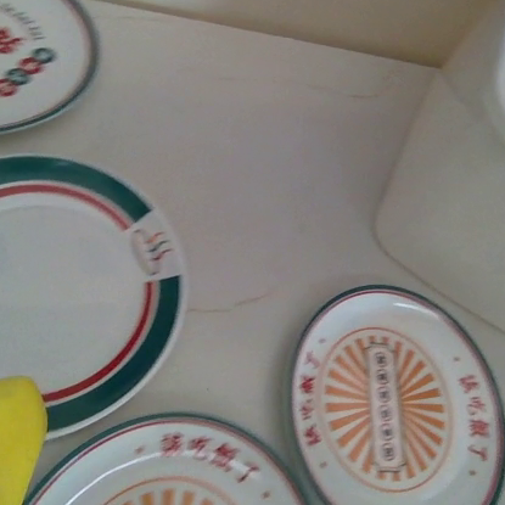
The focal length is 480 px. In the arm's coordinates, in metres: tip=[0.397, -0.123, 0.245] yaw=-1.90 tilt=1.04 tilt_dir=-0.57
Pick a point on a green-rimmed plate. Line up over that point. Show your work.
Green-rimmed plate: pixel (31, 289)
Spot straight below the gripper: (138, 471)
Error right in the picture: about -0.079 m
Error up in the picture: about 0.099 m
Picture right, in the arm's axes = (cos(yaw), sin(yaw)) = (cos(-1.90), sin(-1.90)) = (-0.323, -0.946)
Picture up, in the arm's axes = (-sin(yaw), cos(yaw)) = (0.946, -0.323)
Move = error right * picture right + error up * picture up = -0.079 * (-0.323, -0.946) + 0.099 * (0.946, -0.323) = (0.119, 0.043) m
Target = tip + move = (0.397, -0.123) + (0.119, 0.043) = (0.516, -0.080) m
Length of the move = sqrt(0.119^2 + 0.043^2) = 0.127 m
Lined up before moving (within 0.02 m)? 0.127 >= 0.02, so no
